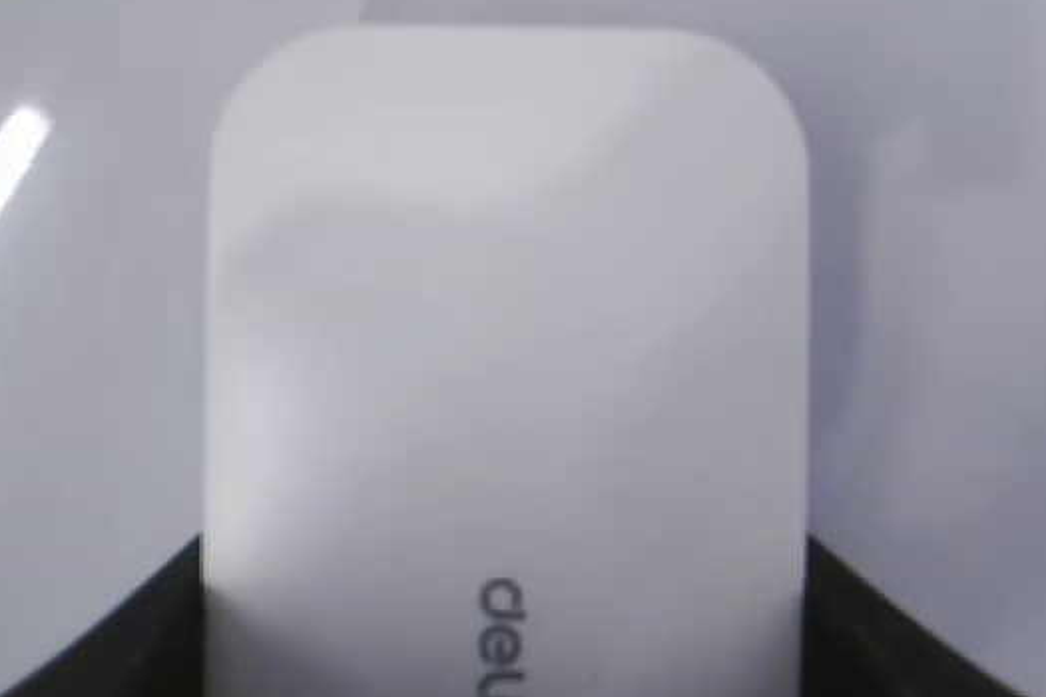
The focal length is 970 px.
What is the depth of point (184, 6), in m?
0.132
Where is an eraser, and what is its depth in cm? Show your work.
Pixel: (503, 437)
Edge pixels: (206, 461), (807, 461)
Span in the image = 807 - 206 = 601 px
Physical span ~ 5.9 cm
Depth = focal length * physical span / span in the image = 970 * 5.9 / 601 = 9.5 cm
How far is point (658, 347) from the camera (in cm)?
9.5
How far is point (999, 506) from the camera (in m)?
0.130
